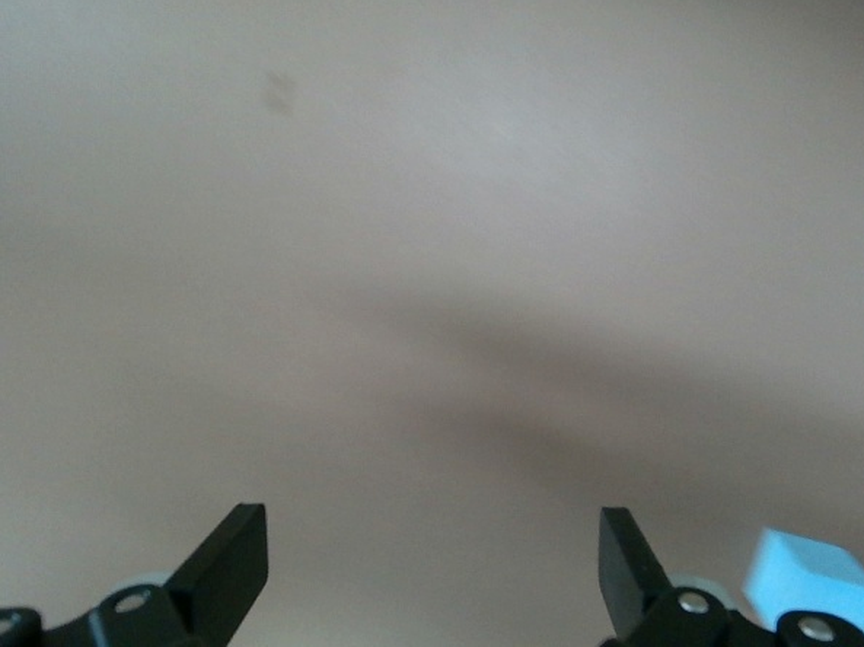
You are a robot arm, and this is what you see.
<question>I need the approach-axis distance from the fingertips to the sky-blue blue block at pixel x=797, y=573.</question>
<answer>9.6 in</answer>
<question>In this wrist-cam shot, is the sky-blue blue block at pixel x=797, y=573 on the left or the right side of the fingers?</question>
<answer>Right</answer>
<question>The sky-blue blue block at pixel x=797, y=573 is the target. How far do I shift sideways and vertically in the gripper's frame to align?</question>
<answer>Right 10.1 in; down 6.4 in</answer>
